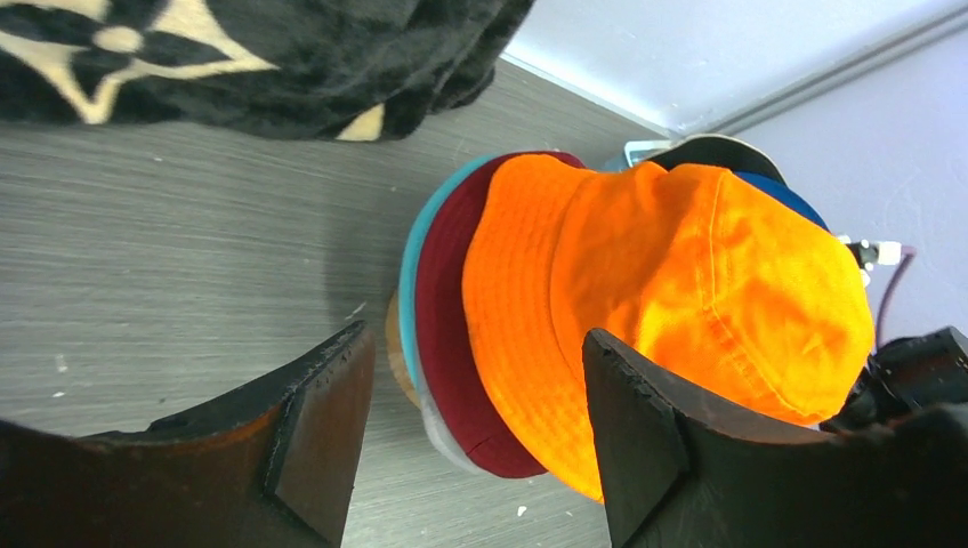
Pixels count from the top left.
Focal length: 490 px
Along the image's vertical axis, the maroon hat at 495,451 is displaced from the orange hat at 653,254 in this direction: down.
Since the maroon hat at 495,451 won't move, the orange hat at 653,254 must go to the left in the image to meet it.
